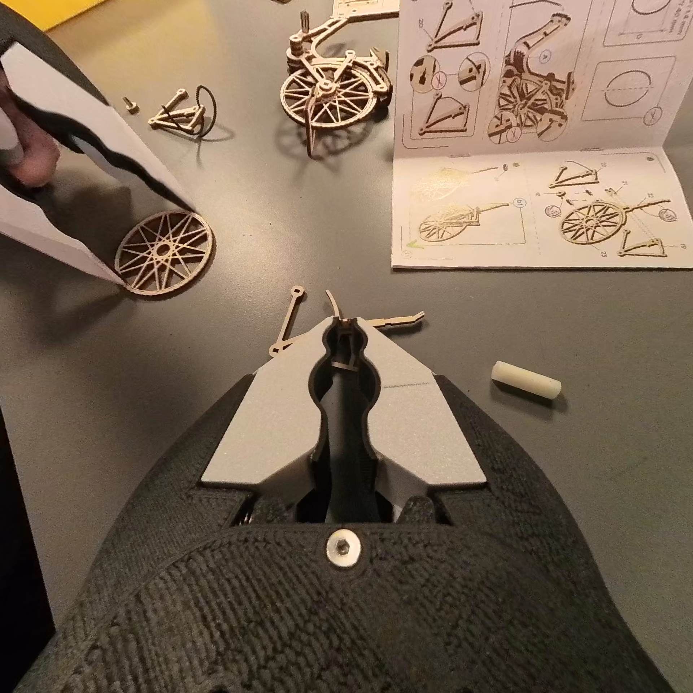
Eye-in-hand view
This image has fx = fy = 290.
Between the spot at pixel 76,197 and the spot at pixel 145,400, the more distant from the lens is the spot at pixel 76,197.
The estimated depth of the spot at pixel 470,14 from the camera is 164mm.
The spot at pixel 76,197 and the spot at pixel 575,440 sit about 357mm from each other.
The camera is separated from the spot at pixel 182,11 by 296mm.
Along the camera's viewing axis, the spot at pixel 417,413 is 82mm out.
